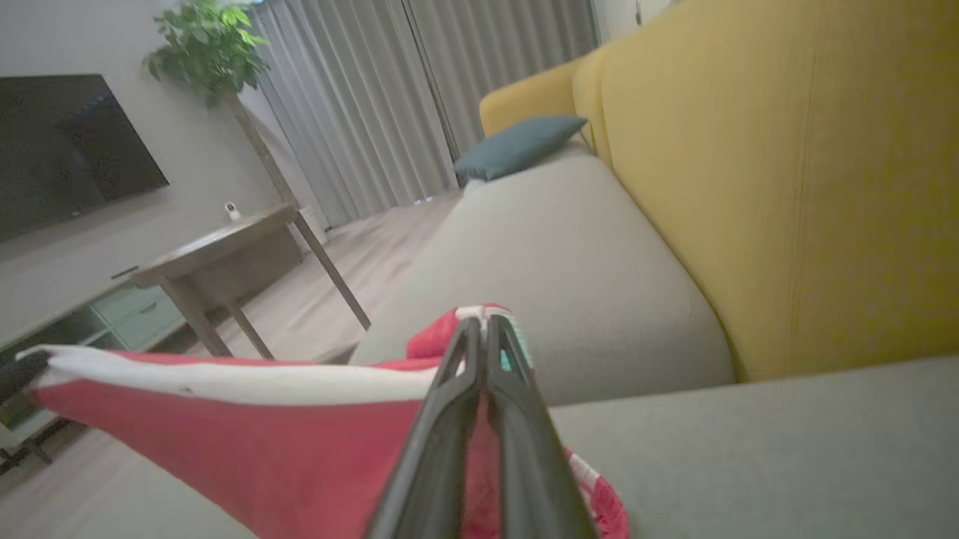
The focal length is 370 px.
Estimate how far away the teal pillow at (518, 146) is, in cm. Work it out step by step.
Real span ≈ 53.6 cm
Edges: (462, 175), (577, 117)
Apparent span = √((577 - 462)² + (175 - 117)²) = 129 px
Distance = focal length · real span / apparent span = 370 · 53.6 / 129 = 153.7 cm
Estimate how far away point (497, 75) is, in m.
3.17
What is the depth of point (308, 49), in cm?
326.2
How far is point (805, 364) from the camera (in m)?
0.37
